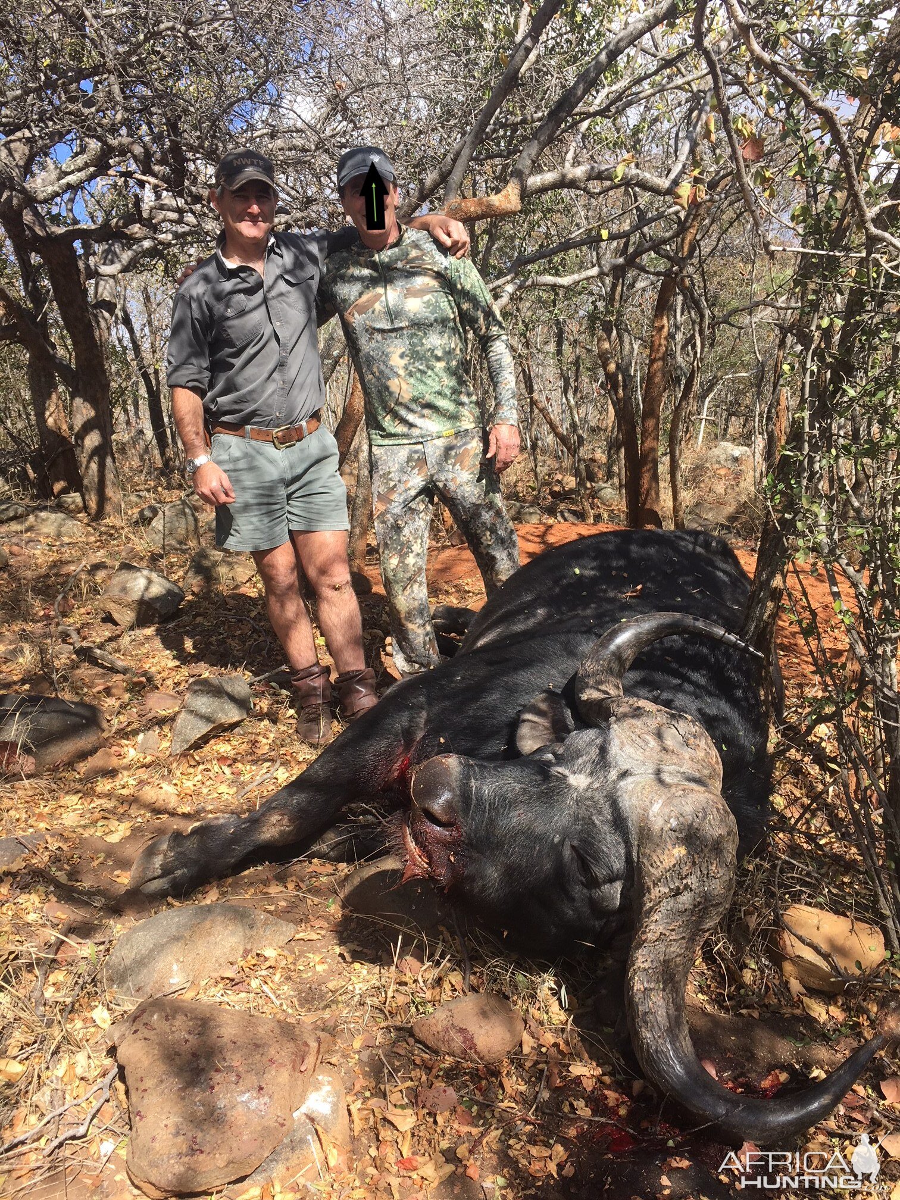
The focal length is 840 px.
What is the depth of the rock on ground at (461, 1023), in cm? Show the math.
Edge pixels: (412, 1024), (520, 1042)
True span ~ 33.4 cm
Apparent span = sqrt((520 - 412)**2 + (1042 - 1024)**2) = 109 px
Depth = focal length * true span / apparent span = 840 * 33.4 / 109 = 257.4 cm
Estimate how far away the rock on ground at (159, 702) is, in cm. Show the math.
Edge pixels: (143, 702), (180, 705)
True span ~ 19.4 cm
Apparent span = sqrt((180 - 143)**2 + (705 - 702)**2) = 37 px
Depth = focal length * true span / apparent span = 840 * 19.4 / 37 = 440.4 cm
